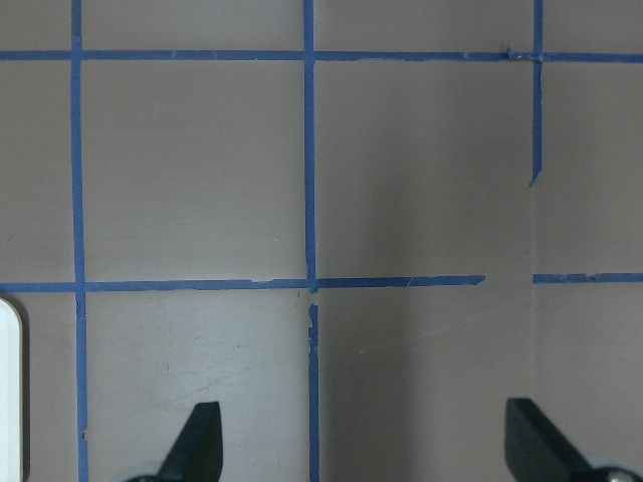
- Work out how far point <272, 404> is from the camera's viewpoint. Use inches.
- 19.4 inches.
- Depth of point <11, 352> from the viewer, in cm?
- 47.6 centimetres.
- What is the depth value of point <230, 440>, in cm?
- 49.1 centimetres.
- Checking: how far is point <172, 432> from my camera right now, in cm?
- 48.9 centimetres.
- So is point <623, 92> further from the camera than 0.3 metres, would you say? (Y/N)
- Y.
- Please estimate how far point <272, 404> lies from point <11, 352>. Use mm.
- 273 millimetres.
